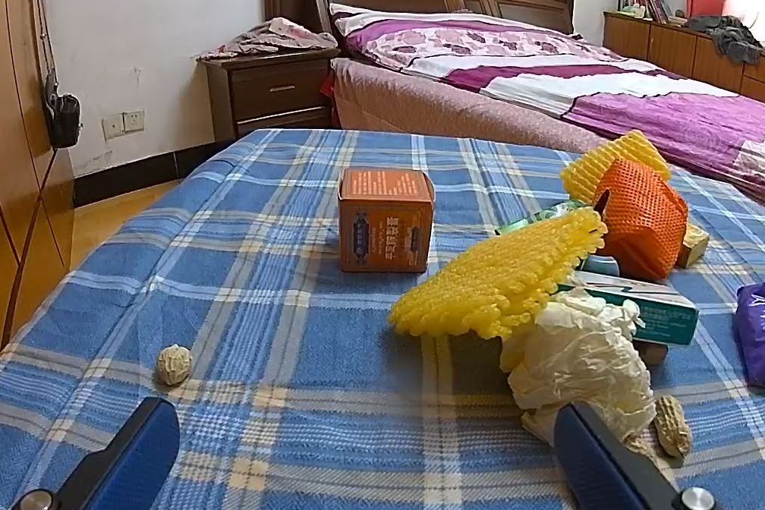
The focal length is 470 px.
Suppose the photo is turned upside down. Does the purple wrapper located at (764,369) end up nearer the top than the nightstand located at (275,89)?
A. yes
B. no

A

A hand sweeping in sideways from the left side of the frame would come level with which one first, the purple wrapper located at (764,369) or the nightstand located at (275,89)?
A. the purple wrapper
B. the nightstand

B

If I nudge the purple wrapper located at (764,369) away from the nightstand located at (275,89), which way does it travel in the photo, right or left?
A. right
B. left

A

